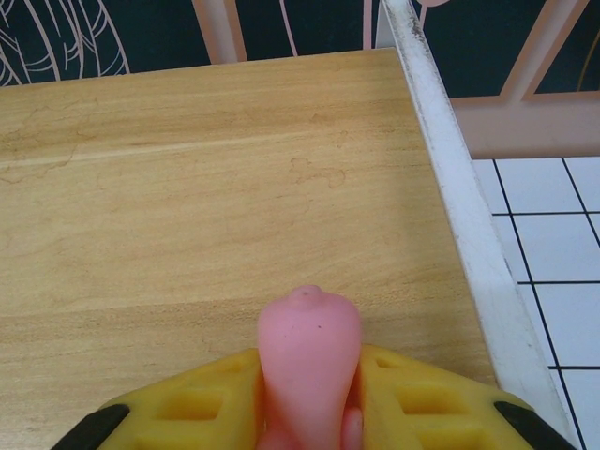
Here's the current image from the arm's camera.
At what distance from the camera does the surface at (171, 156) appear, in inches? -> It's roughly 6.1 in from the lens.
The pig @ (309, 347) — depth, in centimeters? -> The depth is 8.0 cm.
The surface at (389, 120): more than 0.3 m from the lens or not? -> no
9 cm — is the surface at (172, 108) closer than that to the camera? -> no
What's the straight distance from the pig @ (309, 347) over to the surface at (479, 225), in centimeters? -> Best guess: 5.8 cm.
